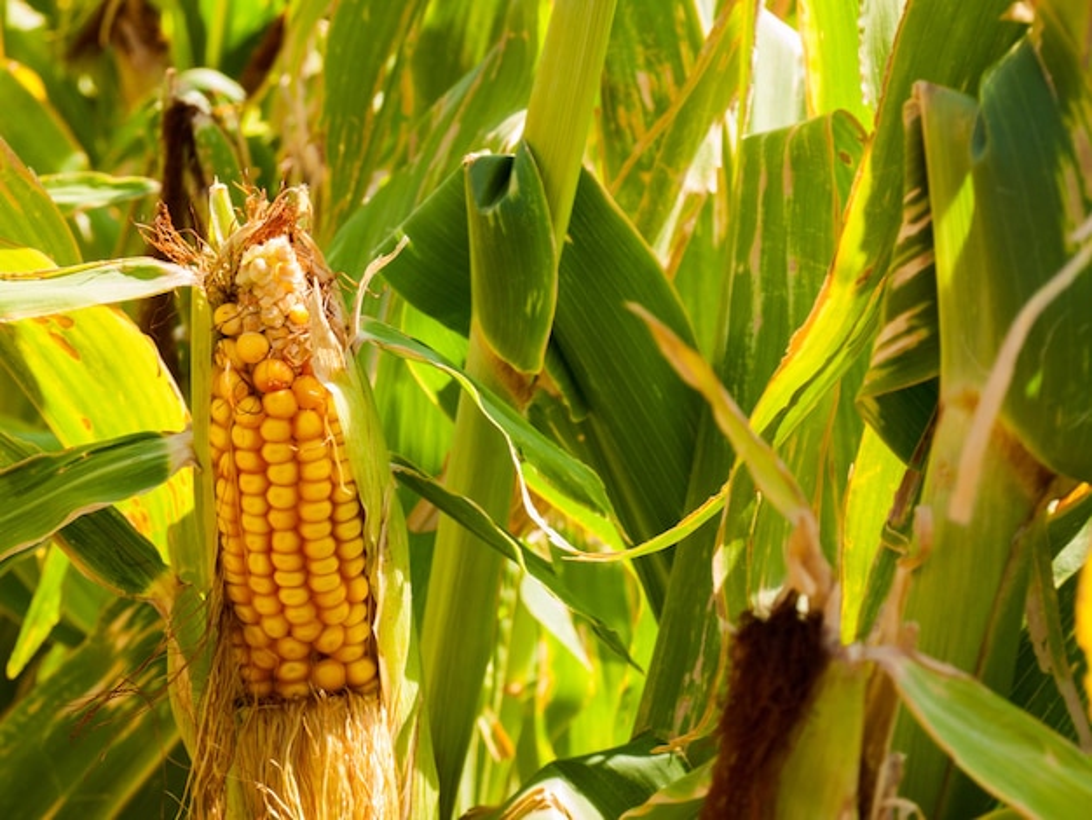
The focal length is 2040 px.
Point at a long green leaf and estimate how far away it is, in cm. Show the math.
Pixel: (505, 423)
Edge pixels: (365, 318), (609, 506)
Size in the image = √((609 - 365)² + (506 - 318)²) = 308 px
Physical size ≈ 10.9 cm
Depth = focal length · physical size / size in the image = 2040 · 10.9 / 308 = 72.2 cm
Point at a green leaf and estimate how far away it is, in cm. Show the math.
Pixel: (749, 365)
Edge pixels: (665, 731), (817, 119)
Size in the image = √((817 - 665)² + (731 - 119)²) = 631 px
Physical size ≈ 25.1 cm
Depth = focal length · physical size / size in the image = 2040 · 25.1 / 631 = 81.1 cm
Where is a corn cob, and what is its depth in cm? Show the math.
Pixel: (286, 494)
Edge pixels: (255, 246), (307, 693)
Size in the image = √((307 - 255)² + (693 - 246)²) = 450 px
Physical size ≈ 14.7 cm
Depth = focal length · physical size / size in the image = 2040 · 14.7 / 450 = 66.6 cm
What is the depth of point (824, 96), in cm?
84.4
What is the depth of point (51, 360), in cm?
80.4
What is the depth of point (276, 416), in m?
0.655
